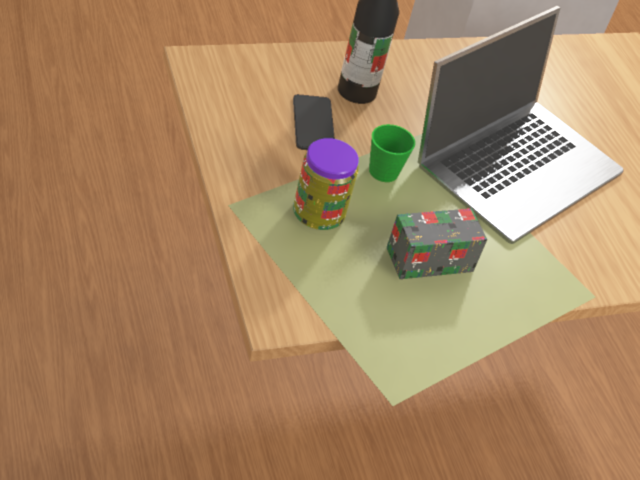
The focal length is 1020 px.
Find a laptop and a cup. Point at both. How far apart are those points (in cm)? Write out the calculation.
Laptop: pixel (506, 134), depth ≈ 189.0 cm
Cup: pixel (389, 151), depth ≈ 178.1 cm
Gap in the image plane ≈ 22.8 cm
Depth gap = 189.0 - 178.1 = 10.9 cm
Distance = sqrt(gap in the image plane^2 + depth gap^2) = sqrt(22.8^2 + 10.9^2) = 25.3 cm
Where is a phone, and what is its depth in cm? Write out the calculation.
Position in the image: (312, 119)
Edges: (294, 122), (332, 119)
Size in pixels = sqrt((332 - 294)^2 + (122 - 119)^2) = 38 px
Physical size ≈ 7.1 cm
Depth = focal length * physical size / size in pixels = 1020 * 7.1 / 38 = 190.6 cm
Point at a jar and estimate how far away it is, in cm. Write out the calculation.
Position in the image: (326, 184)
Edges: (314, 228), (336, 140)
Size in pixels = sqrt((336 - 314)^2 + (228 - 140)^2) = 91 px
Physical size ≈ 14.7 cm
Depth = focal length * physical size / size in pixels = 1020 * 14.7 / 91 = 164.8 cm
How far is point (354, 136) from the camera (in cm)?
183.1
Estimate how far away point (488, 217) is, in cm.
173.0
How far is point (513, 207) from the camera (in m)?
1.758
